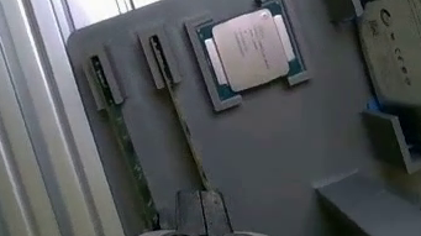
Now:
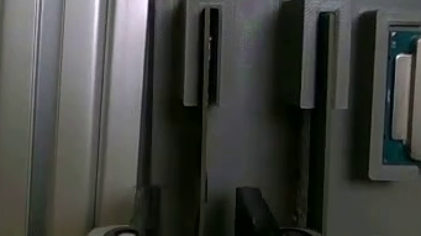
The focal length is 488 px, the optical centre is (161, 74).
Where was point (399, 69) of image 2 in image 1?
[208, 48]
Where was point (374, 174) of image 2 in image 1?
[218, 108]
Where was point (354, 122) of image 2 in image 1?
[203, 83]
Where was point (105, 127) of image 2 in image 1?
[71, 136]
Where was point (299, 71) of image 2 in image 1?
[151, 70]
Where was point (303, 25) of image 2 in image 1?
[144, 46]
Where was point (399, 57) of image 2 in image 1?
[206, 41]
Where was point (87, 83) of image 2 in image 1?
[52, 116]
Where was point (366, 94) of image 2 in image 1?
[199, 66]
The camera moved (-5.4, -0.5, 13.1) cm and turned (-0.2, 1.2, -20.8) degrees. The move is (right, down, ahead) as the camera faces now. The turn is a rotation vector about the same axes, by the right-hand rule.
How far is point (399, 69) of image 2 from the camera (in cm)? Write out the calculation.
In image 1: (208, 48)
Lens distortion: small
With the camera's turn undone = (208, 48) rotated by (0.2, -1.2, 20.8) degrees = (204, 63)
Disparity in x = 204 − 399 = -195 px
Pixels from centre = 204 − 161 = 43 px
Depth = (focal length × move right − pixels from centre × move ahead) ÷ disparity = (488 × (-5.4) − 43 × 13.1) ÷ (-195) = (-2635.2 − 563.3) ÷ (-195) = -3198.5 ÷ (-195) = 16.4 cm
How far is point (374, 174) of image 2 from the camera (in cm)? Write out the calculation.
In image 1: (218, 108)
Lens distortion: small
With the camera's turn undone = (218, 108) rotated by (0.2, -1.2, 20.8) degrees = (192, 122)
Disparity in x = 192 − 374 = -182 px
Pixels from centre = 192 − 161 = 31 px
Depth = (focal length × move right − pixels from centre × move ahead) ÷ disparity = (488 × (-5.4) − 31 × 13.1) ÷ (-182) = (-2635.2 − 406.1) ÷ (-182) = -3041.3 ÷ (-182) = 16.7 cm
